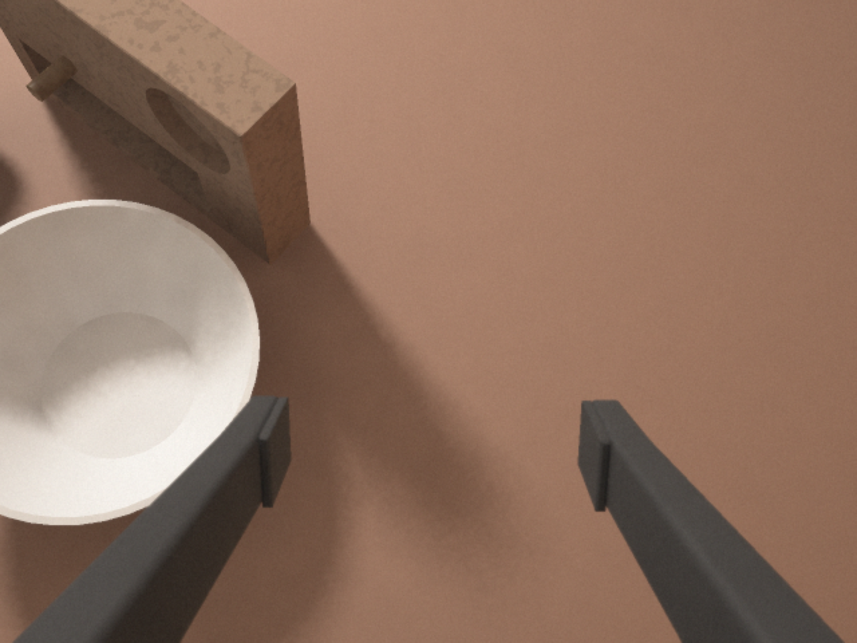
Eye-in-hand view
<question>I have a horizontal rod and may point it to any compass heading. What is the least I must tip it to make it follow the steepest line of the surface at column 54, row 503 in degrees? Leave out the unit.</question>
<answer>61</answer>
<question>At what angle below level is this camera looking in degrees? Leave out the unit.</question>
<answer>70</answer>
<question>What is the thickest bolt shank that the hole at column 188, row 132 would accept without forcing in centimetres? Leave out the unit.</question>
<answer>3.7</answer>
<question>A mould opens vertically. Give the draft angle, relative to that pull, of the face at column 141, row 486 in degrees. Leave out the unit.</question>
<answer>31</answer>
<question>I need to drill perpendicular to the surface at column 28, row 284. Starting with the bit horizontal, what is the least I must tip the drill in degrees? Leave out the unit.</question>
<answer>33</answer>
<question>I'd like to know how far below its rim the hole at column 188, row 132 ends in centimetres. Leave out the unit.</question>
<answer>0.8</answer>
